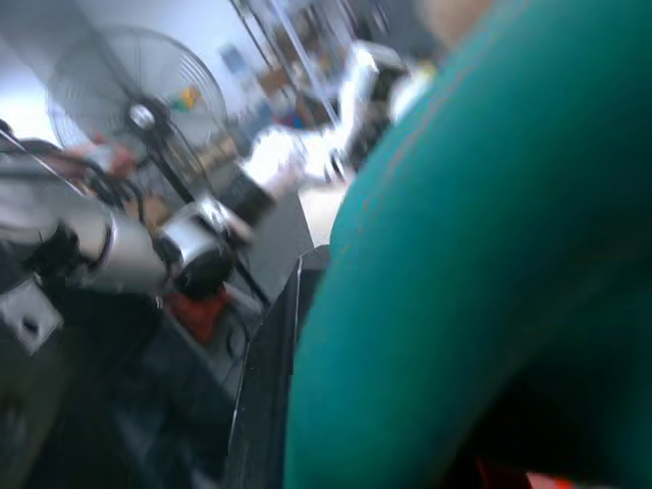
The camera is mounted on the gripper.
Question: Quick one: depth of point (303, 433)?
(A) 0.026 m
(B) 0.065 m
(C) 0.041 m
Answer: B

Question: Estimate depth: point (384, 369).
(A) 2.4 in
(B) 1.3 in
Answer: A

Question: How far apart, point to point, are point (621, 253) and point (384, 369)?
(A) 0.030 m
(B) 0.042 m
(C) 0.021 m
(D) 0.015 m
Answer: B

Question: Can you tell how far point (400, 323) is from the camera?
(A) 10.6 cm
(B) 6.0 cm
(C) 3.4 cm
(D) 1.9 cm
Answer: B

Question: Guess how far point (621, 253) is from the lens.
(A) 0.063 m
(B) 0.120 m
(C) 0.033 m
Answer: A

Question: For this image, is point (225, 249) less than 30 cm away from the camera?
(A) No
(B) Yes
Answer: A

